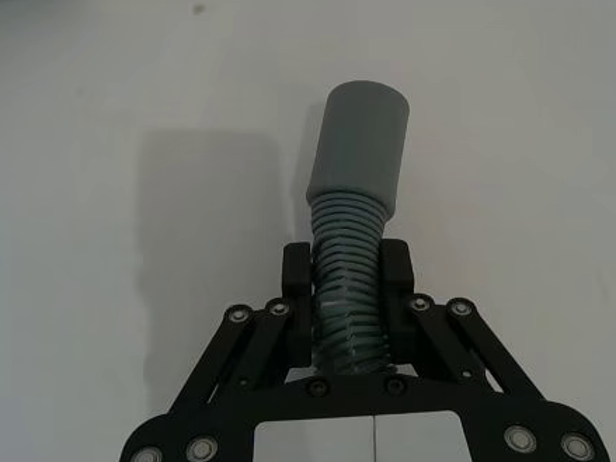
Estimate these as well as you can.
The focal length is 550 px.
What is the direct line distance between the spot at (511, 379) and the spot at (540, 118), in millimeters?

Looks like 133 millimeters.

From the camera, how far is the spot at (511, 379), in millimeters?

It's 129 millimeters away.

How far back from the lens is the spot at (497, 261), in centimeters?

It's roughly 20 centimeters from the lens.

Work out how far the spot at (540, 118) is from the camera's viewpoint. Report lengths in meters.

Close to 0.22 meters.

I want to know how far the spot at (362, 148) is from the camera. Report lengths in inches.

Maybe 7 inches.

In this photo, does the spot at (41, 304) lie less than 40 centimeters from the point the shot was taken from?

Yep.

